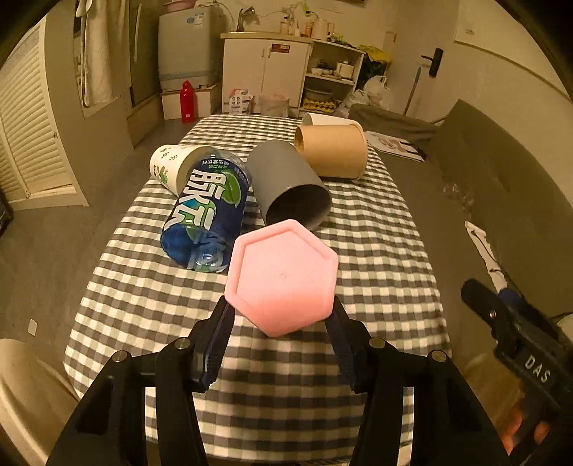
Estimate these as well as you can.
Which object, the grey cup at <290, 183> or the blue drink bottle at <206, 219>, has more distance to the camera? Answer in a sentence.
Measured from the camera, the farther of the grey cup at <290, 183> and the blue drink bottle at <206, 219> is the grey cup.
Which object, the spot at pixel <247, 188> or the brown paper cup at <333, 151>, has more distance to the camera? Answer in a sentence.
Measured from the camera, the farther of the spot at pixel <247, 188> and the brown paper cup at <333, 151> is the brown paper cup at <333, 151>.
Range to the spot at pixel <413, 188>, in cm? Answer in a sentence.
The camera is separated from the spot at pixel <413, 188> by 72.8 cm.
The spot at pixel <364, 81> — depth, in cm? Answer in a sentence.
The camera sees the spot at pixel <364, 81> at a depth of 153.4 cm.
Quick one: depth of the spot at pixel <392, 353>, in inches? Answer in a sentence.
Looking through the camera, the spot at pixel <392, 353> is about 2.7 in away.
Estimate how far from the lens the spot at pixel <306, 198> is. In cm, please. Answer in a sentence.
The range from the camera to the spot at pixel <306, 198> is 24.3 cm.
